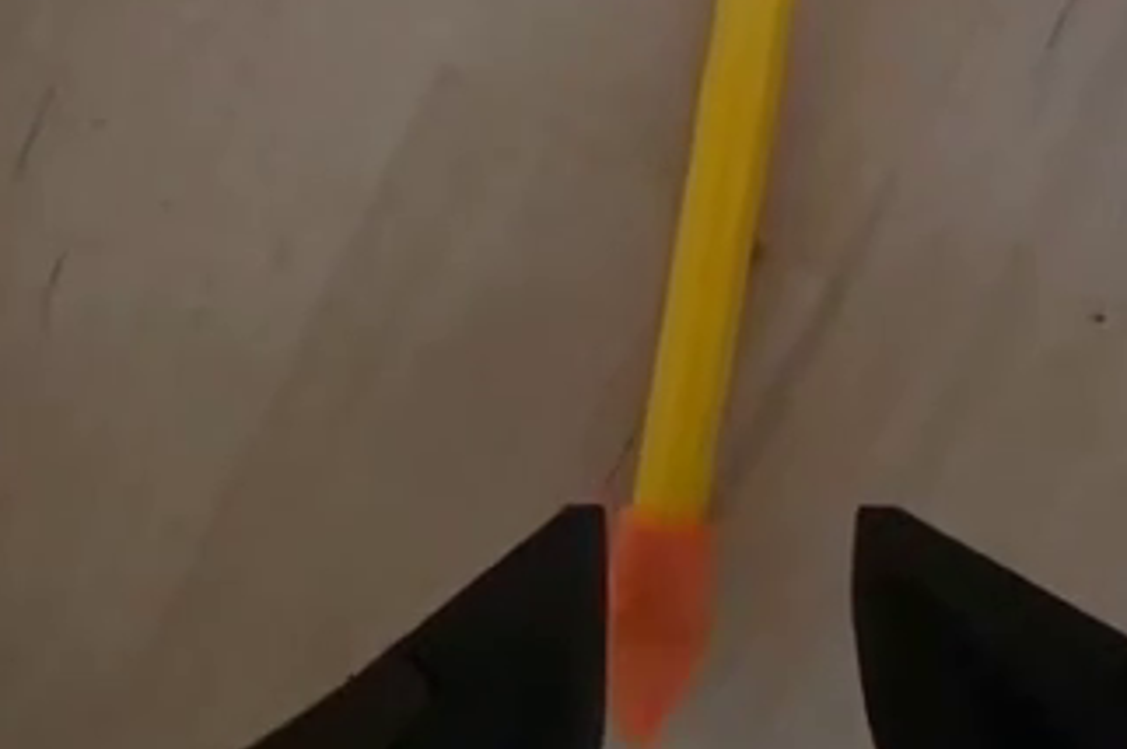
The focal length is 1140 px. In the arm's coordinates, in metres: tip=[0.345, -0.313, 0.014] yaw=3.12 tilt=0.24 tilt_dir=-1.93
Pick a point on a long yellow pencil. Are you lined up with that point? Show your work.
Long yellow pencil: at (659, 537)
Spot straight below the gripper: (720, 521)
Gap right in the picture: about -0.007 m
Gap up in the picture: about -0.001 m
Picture right, in the arm's axes = (cos(yaw), sin(yaw)) = (cos(3.12), sin(3.12)) = (-1.000, 0.022)
Picture up, in the arm's axes = (-sin(yaw), cos(yaw)) = (-0.022, -1.000)
Move = gap right * picture right + gap up * picture up = -0.007 * (-1.000, 0.022) + (-0.001) * (-0.022, -1.000) = (0.007, 0.001) m
New position = tip + move = (0.345, -0.313) + (0.007, 0.001) = (0.352, -0.312) m
Distance to move = sqrt(0.007^2 + 0.001^2) = 0.007 m
Lined up (within 0.02 m)? 0.007 < 0.02, so yes
